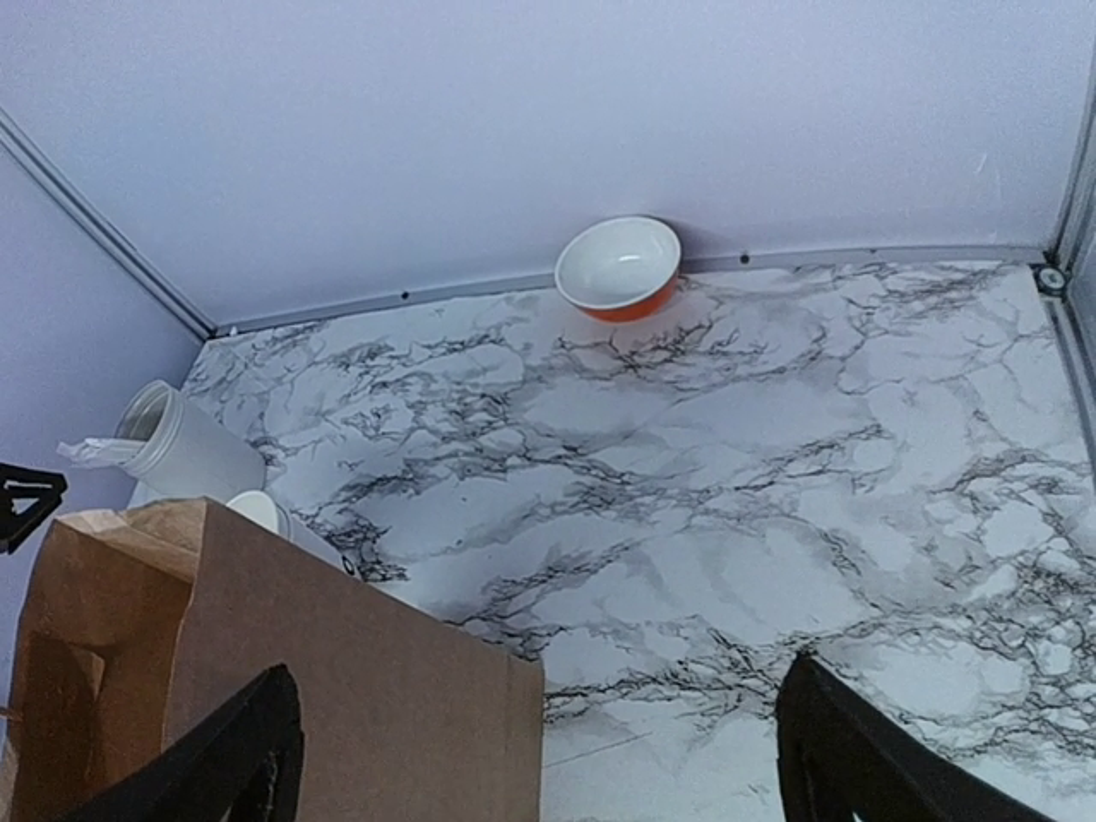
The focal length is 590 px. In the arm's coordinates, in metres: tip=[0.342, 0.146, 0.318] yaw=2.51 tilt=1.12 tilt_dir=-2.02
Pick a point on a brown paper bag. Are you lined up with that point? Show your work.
Brown paper bag: pixel (161, 603)
Spot straight below the gripper: (709, 747)
Offset right in the image ~ -0.226 m
Offset up in the image ~ 0.053 m
Image right, in the arm's axes = (cos(yaw), sin(yaw)) = (cos(2.51), sin(2.51)) = (-0.807, 0.590)
Image up, in the arm's axes = (-sin(yaw), cos(yaw)) = (-0.590, -0.807)
Move = offset right * image right + offset up * image up = -0.226 * (-0.807, 0.590) + 0.053 * (-0.590, -0.807) = (0.151, -0.176) m
New position = tip + move = (0.342, 0.146) + (0.151, -0.176) = (0.493, -0.030) m
Distance to move = sqrt(0.151**2 + (-0.176)**2) = 0.232 m
Lined up (within 0.02 m)? 0.232 >= 0.02, so no
